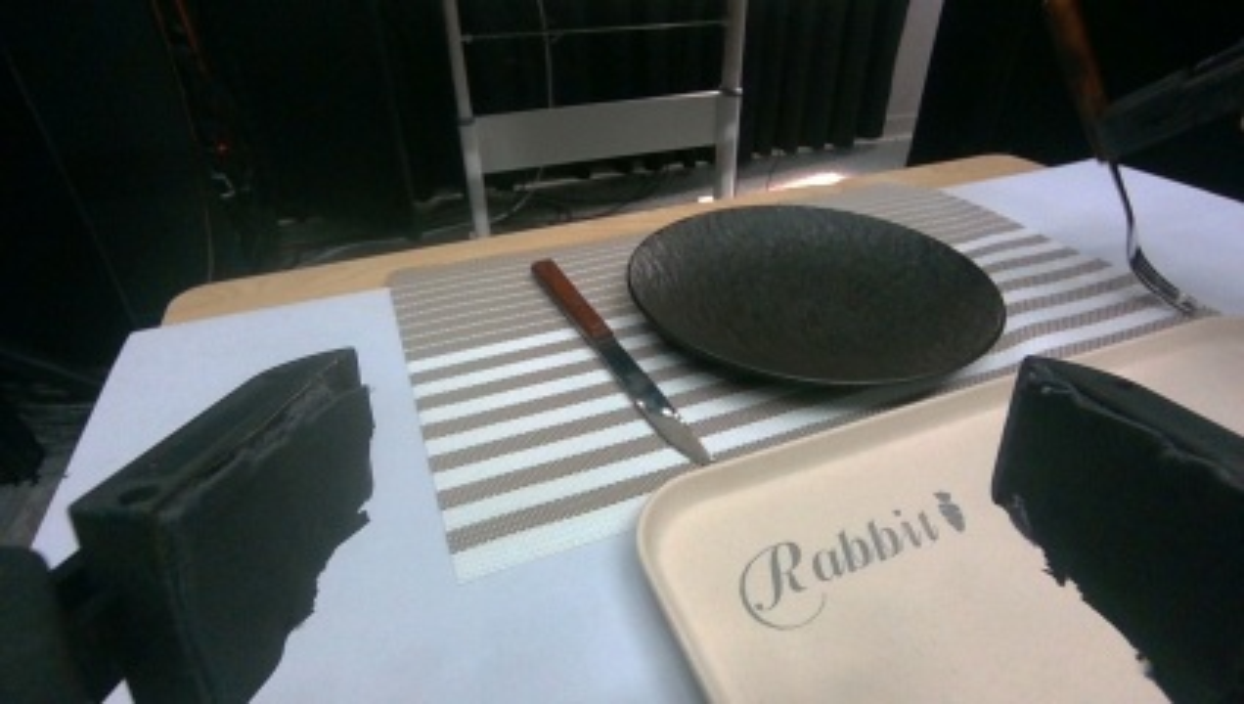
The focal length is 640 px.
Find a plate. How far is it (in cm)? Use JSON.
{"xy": [811, 294], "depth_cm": 38.1}
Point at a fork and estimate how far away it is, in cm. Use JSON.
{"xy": [1177, 300], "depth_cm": 38.5}
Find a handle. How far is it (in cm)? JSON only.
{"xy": [558, 286], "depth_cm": 39.1}
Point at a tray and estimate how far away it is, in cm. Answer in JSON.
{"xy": [940, 623], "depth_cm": 21.1}
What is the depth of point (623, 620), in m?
0.217
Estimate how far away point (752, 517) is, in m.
0.249
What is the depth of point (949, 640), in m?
0.206
